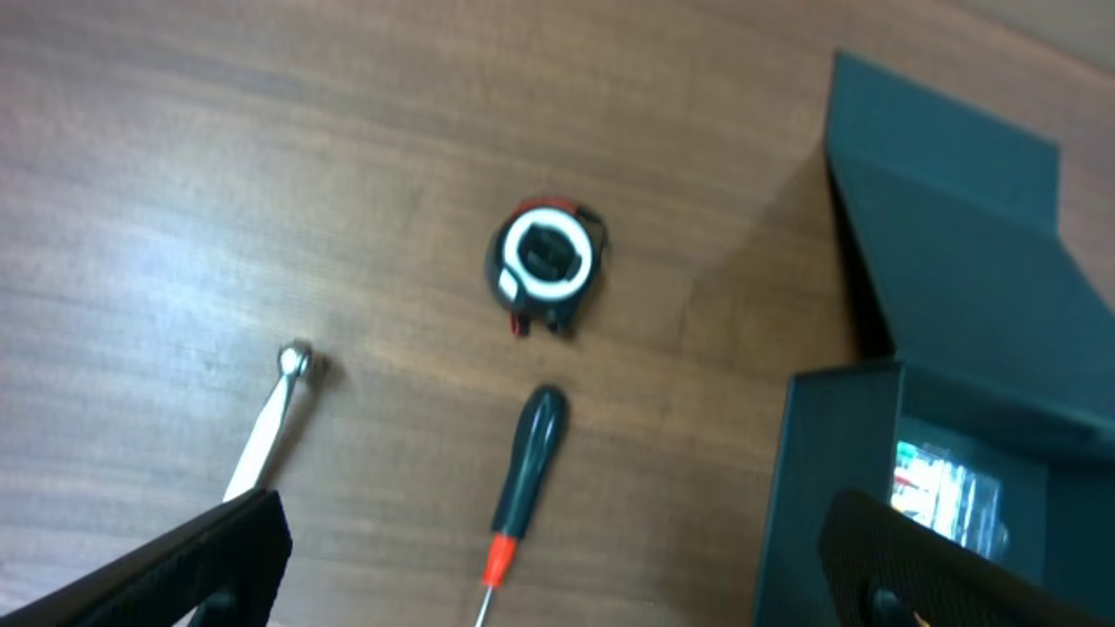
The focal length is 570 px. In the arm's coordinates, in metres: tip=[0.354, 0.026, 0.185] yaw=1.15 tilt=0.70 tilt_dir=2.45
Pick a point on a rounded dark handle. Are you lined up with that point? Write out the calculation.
Rounded dark handle: pixel (544, 417)
Where the gripper would land, going straight down: (467, 463)
Error right in the picture ~ 0.035 m
Error up in the picture ~ 0.024 m
Picture right, in the arm's axes = (cos(yaw), sin(yaw)) = (cos(1.15), sin(1.15)) = (0.408, 0.913)
Picture up, in the arm's axes = (-sin(yaw), cos(yaw)) = (-0.913, 0.408)
Move = error right * picture right + error up * picture up = 0.035 * (0.408, 0.913) + 0.024 * (-0.913, 0.408) = (-0.008, 0.042) m
Target = tip + move = (0.354, 0.026) + (-0.008, 0.042) = (0.346, 0.068) m
Distance to move = sqrt((-0.008)**2 + 0.042**2) = 0.043 m
Lined up (within 0.02 m)? 0.043 >= 0.02, so no
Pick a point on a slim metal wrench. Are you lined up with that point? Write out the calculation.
Slim metal wrench: pixel (297, 354)
Where the gripper would land, going straight down: (467, 463)
Error right in the picture ~ -0.078 m
Error up in the picture ~ 0.047 m
Picture right, in the arm's axes = (cos(yaw), sin(yaw)) = (cos(1.15), sin(1.15)) = (0.408, 0.913)
Picture up, in the arm's axes = (-sin(yaw), cos(yaw)) = (-0.913, 0.408)
Move = error right * picture right + error up * picture up = -0.078 * (0.408, 0.913) + 0.047 * (-0.913, 0.408) = (-0.075, -0.052) m
Target = tip + move = (0.354, 0.026) + (-0.075, -0.052) = (0.279, -0.026) m
Distance to move = sqrt((-0.075)**2 + (-0.052)**2) = 0.091 m
Lined up (within 0.02 m)? 0.091 >= 0.02, so no
